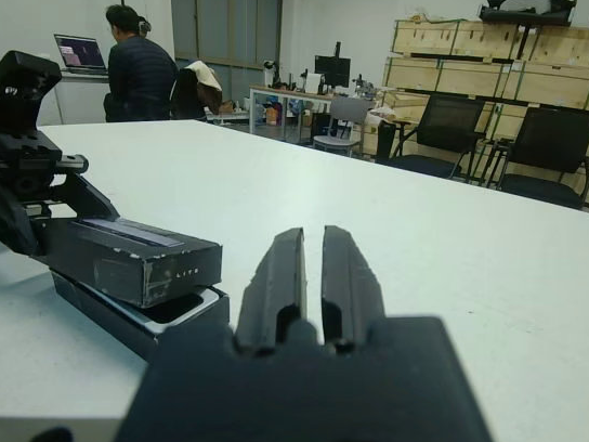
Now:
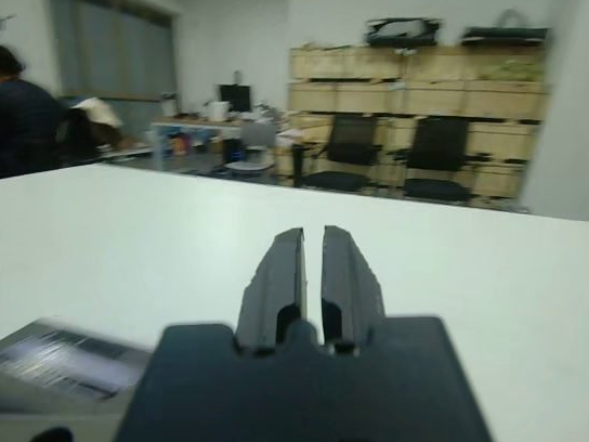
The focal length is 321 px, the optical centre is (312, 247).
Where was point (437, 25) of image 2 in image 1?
[572, 3]
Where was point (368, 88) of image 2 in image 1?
[478, 68]
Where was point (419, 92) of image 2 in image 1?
[537, 77]
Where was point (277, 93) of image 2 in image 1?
[376, 68]
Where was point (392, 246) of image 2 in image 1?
[472, 235]
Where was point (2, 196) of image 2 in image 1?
[116, 138]
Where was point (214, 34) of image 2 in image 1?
[322, 3]
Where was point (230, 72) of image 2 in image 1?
[332, 44]
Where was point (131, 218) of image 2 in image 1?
[218, 170]
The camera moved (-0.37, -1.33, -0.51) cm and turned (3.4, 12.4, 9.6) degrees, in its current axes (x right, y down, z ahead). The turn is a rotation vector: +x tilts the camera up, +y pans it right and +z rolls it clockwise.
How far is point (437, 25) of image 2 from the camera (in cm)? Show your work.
Same point in image 1: (572, 3)
Lens distortion: too large to triangulate
Depth by eye: about 254.1 cm
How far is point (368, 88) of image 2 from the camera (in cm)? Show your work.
Same point in image 1: (478, 68)
Lens distortion: small
With the camera's turn undone = (478, 68) rotated by (-3.4, -12.4, -9.6) degrees = (368, 87)
Shift in y = 87 - 88 = -1 px, too small to triangulate
Depth by eye: about 290.0 cm
